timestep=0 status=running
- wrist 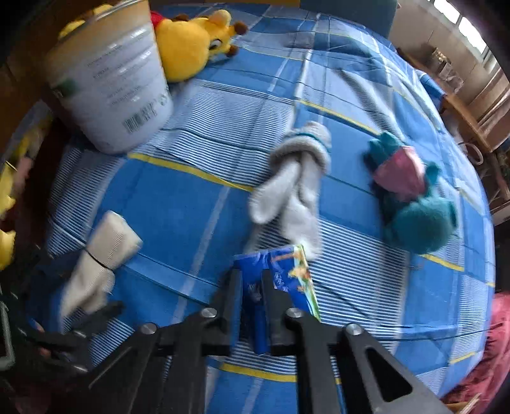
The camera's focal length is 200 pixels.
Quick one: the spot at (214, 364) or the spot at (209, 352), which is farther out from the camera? Of the pair the spot at (209, 352) and the spot at (214, 364), the one farther out is the spot at (214, 364).
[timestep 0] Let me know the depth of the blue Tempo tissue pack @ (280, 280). The blue Tempo tissue pack @ (280, 280) sits 12.0 cm from the camera.
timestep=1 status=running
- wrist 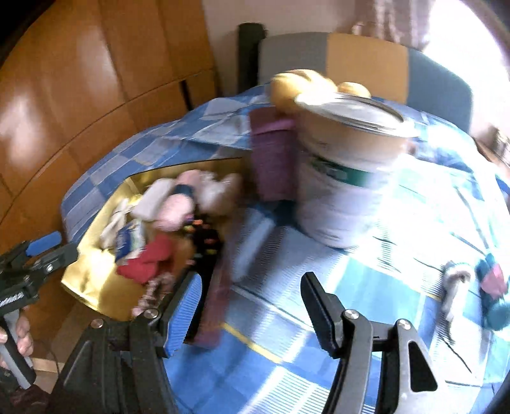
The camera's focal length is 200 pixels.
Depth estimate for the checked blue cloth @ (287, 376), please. The depth of the checked blue cloth @ (287, 376) is 14.5 cm.
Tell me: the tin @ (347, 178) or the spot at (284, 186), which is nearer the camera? Of the spot at (284, 186) and the tin @ (347, 178), the one nearer the lens is the tin @ (347, 178).
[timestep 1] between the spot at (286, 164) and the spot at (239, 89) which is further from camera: In terms of distance to the camera, between the spot at (286, 164) and the spot at (239, 89) the larger belongs to the spot at (239, 89).
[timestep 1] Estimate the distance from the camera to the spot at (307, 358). The spot at (307, 358) sits 15.5 cm from the camera.
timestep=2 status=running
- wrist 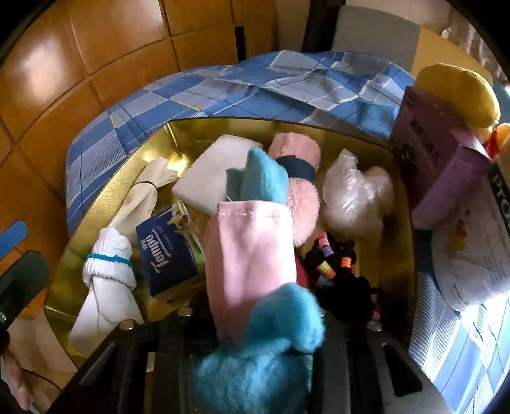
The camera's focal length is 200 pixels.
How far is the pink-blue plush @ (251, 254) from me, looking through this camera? Relative to the camera, the pink-blue plush @ (251, 254) sits at a depth of 7.1 cm.
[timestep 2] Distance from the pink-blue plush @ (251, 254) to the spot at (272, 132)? The estimated distance from the pink-blue plush @ (251, 254) to the spot at (272, 132) is 16.9 cm.
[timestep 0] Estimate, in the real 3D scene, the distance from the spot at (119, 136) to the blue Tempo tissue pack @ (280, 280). The Euclidean distance from the spot at (119, 136) to the blue Tempo tissue pack @ (280, 280) measures 21.0 cm.
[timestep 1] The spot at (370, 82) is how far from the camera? Seen from the camera, the spot at (370, 82) lies at a depth of 55.7 cm.
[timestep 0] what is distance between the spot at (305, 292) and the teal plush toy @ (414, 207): Between the spot at (305, 292) and the teal plush toy @ (414, 207), the distance is 13.8 cm.
